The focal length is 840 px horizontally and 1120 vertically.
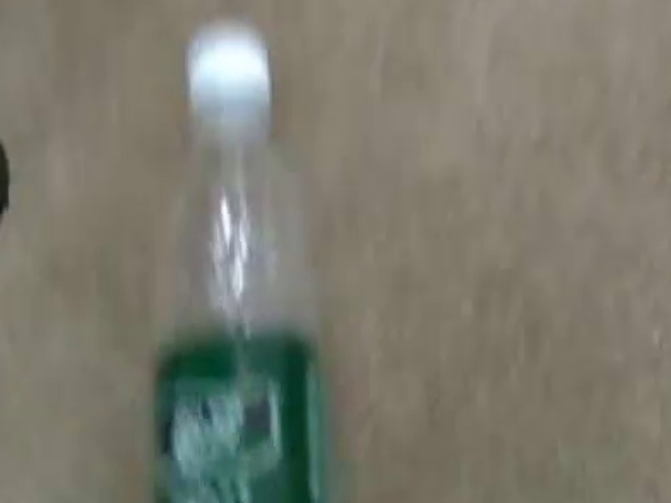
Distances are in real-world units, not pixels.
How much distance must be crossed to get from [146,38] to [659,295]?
8.51 inches

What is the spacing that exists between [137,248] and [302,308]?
7.5 cm

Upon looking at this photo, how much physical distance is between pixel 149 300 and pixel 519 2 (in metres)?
0.177

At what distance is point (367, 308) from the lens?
1.051 ft

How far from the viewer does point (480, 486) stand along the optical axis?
0.311m

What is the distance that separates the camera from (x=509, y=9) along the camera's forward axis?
13.71 inches

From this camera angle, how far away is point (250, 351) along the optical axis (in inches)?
10.17

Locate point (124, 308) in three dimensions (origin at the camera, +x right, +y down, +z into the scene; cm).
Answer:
(-8.0, 1.6, 31.3)

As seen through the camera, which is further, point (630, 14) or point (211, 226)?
point (630, 14)

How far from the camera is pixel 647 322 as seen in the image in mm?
327

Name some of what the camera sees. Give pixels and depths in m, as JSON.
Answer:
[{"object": "bottle", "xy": [242, 411], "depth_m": 0.251}]

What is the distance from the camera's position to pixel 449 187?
33.2cm

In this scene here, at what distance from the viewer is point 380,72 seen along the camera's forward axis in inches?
13.33

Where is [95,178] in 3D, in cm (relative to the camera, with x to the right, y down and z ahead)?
(-9.5, -2.2, 32.1)

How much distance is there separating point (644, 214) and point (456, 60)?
0.284 ft

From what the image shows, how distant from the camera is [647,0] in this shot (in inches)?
13.90

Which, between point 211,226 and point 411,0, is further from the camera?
point 411,0
